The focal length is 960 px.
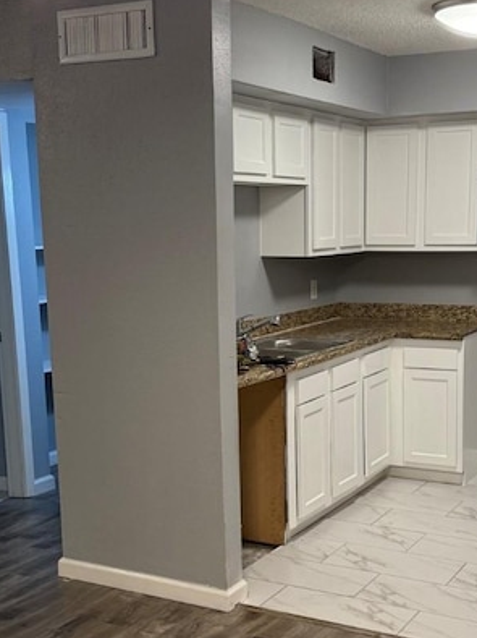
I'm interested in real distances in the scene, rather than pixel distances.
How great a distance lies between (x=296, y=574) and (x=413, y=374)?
1673 mm

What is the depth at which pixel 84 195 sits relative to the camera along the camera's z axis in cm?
386

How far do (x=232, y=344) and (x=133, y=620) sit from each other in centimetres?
114

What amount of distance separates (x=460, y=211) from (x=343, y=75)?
115cm

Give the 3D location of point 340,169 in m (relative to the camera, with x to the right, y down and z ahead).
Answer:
(0.57, -0.83, 5.41)

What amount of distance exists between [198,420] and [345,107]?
2088mm

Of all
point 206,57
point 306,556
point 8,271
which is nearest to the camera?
point 206,57

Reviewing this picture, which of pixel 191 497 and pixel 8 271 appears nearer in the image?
pixel 191 497

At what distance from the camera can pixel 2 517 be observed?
509cm

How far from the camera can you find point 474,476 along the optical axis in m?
5.53

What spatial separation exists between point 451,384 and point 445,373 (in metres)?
0.07

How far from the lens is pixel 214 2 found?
350 centimetres

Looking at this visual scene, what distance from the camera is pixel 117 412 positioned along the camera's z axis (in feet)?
12.8

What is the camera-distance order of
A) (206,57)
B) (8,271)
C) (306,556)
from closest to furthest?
(206,57) → (306,556) → (8,271)

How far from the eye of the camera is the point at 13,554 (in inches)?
177

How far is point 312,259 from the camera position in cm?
584

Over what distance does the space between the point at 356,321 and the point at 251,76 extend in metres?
2.33

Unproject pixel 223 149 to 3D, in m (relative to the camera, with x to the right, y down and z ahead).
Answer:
(-0.05, -0.62, 3.60)

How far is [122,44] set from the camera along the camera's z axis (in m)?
3.68

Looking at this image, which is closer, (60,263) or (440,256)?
(60,263)

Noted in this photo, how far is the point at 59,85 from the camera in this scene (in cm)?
387

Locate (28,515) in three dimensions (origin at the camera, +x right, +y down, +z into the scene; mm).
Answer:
(-1121, 1053, 5122)
